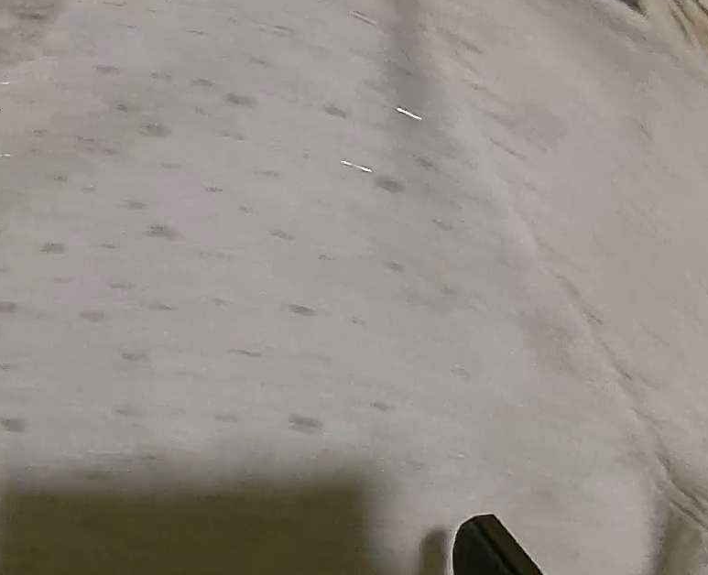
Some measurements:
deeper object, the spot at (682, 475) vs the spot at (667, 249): the spot at (667, 249)
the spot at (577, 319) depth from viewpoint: 0.142 metres
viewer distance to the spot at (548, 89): 0.166 metres
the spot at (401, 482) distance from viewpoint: 0.131 metres
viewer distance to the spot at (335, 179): 0.156 metres
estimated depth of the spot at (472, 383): 0.137 metres
